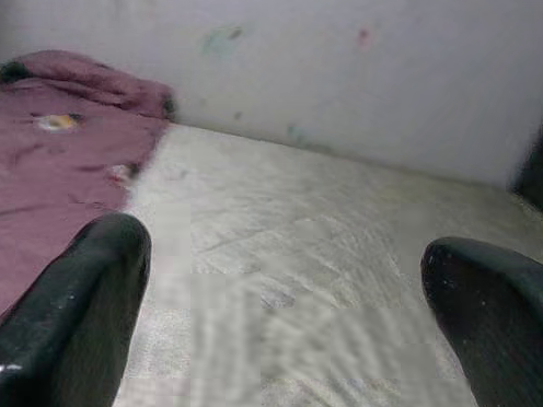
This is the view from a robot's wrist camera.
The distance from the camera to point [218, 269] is 76.1 cm.
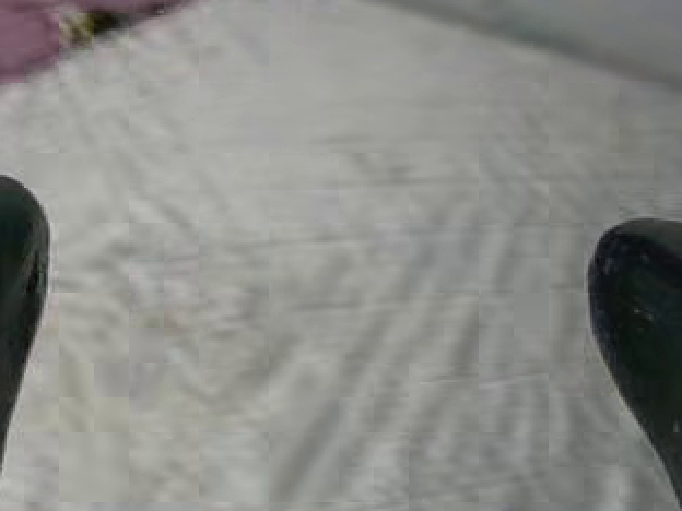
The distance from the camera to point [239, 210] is 82.5 cm.
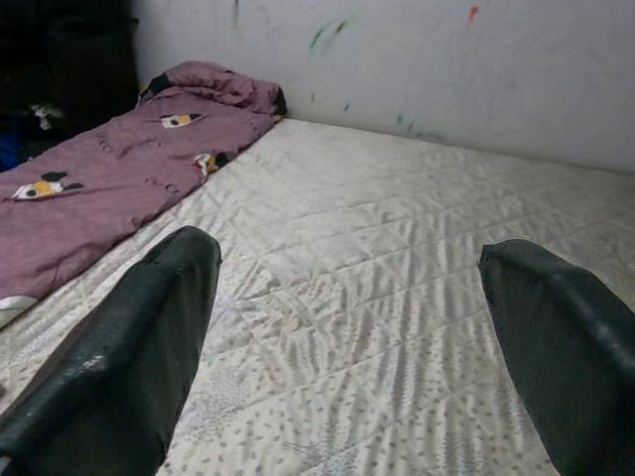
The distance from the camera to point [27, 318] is 57.5 cm.
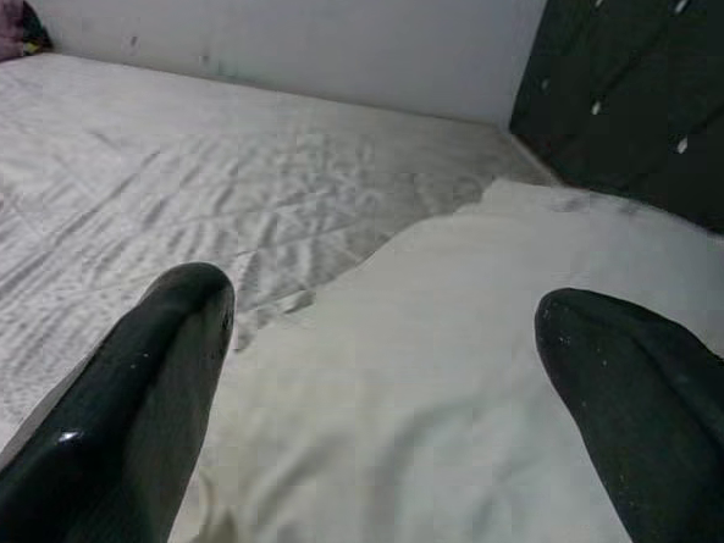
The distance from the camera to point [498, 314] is 29.3 cm.
